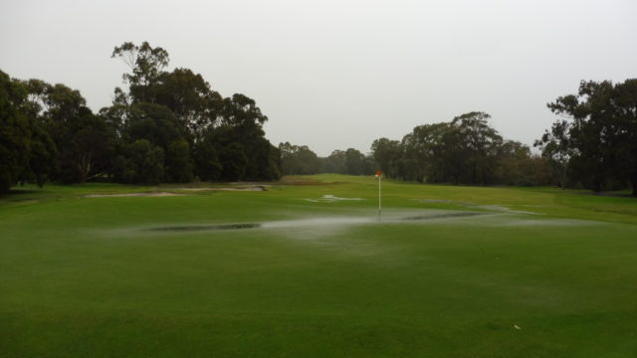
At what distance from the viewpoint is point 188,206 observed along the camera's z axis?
2920 centimetres

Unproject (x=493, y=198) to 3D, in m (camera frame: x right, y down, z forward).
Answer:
(19.62, 2.18, 49.16)

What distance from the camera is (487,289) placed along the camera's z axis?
9.06m

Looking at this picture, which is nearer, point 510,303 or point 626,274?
point 510,303

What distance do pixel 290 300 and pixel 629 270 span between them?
28.8 feet

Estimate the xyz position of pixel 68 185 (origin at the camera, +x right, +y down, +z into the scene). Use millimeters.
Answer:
(-32143, 831, 56188)

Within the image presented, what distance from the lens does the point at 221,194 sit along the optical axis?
4209 centimetres

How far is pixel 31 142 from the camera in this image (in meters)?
40.2

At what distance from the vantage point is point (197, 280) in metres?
9.70

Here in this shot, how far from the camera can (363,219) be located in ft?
82.5

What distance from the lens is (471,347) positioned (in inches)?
236

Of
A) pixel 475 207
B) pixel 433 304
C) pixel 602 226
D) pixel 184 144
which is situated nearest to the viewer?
pixel 433 304

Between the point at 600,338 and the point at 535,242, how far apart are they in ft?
33.4

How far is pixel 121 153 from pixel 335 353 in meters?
65.8

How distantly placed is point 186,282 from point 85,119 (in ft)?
195

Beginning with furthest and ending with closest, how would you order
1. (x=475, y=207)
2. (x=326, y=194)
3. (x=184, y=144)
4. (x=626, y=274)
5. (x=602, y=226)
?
(x=184, y=144), (x=326, y=194), (x=475, y=207), (x=602, y=226), (x=626, y=274)

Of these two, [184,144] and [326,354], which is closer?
[326,354]

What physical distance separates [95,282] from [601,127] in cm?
6776

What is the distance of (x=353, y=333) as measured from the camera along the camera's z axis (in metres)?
6.39

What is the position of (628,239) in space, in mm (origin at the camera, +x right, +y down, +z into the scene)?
(11890, 2309, 16781)

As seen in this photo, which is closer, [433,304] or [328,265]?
[433,304]

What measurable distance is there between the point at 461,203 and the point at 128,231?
1180 inches

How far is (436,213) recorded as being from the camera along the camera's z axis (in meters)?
29.6
